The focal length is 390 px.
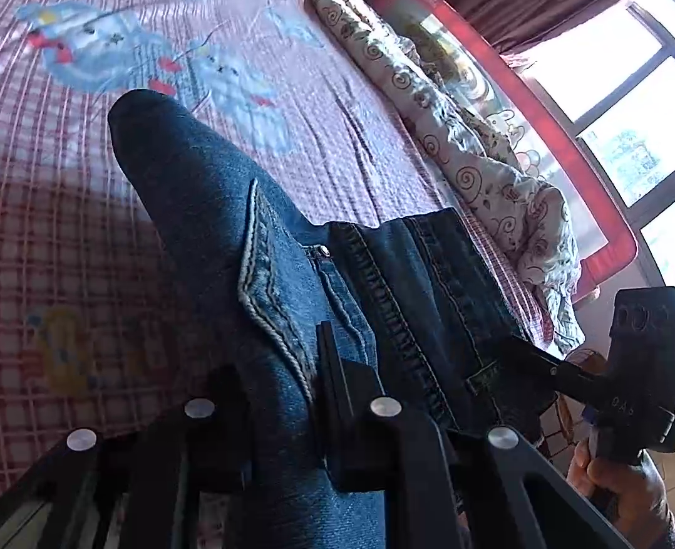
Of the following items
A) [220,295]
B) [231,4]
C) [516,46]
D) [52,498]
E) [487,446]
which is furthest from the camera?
[516,46]

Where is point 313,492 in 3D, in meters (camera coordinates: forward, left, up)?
(0.078, 0.004, -0.050)

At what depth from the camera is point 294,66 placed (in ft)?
1.711

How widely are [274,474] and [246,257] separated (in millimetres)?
60

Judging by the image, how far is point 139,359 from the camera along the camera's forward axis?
16.0cm

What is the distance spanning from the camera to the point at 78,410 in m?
0.126

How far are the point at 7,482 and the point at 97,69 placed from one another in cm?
27.5

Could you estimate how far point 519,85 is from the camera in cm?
131.5

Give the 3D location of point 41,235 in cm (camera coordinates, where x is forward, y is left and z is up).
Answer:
(14.4, 14.0, 1.6)

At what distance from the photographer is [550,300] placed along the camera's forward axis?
860 mm

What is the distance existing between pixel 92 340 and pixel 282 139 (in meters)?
0.282

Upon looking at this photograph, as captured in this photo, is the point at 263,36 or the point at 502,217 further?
the point at 502,217

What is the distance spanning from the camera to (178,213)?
0.112m

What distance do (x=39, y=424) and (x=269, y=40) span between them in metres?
0.583

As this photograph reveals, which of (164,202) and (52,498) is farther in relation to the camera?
(164,202)

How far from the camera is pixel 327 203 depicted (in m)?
0.366

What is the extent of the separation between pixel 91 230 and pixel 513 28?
7.639 ft

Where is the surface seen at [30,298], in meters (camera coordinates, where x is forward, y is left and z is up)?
(0.129, 0.132, -0.014)

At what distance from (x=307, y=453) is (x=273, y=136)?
328mm

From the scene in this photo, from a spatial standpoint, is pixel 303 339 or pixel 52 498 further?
pixel 303 339

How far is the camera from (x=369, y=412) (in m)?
0.084

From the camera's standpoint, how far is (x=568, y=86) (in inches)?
67.87

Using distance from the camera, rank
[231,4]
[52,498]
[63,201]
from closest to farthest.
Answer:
[52,498], [63,201], [231,4]
